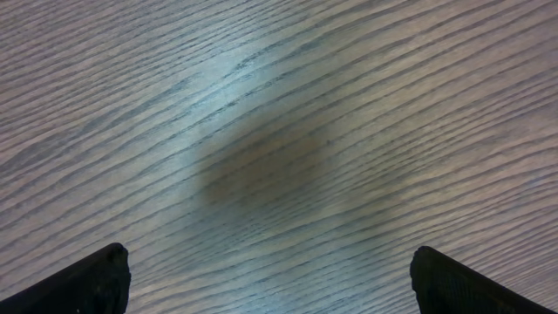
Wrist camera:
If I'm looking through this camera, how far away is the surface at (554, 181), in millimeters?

About 206 mm from the camera.

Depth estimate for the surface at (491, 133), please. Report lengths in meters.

Roughly 0.198 m from the viewpoint.

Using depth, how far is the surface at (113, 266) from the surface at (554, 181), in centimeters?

Close to 28.2 cm.

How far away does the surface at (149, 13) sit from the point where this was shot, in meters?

It's about 0.174 m away.

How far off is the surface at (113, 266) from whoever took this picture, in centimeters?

It's roughly 8.4 cm from the lens.

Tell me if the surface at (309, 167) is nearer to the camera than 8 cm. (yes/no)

no

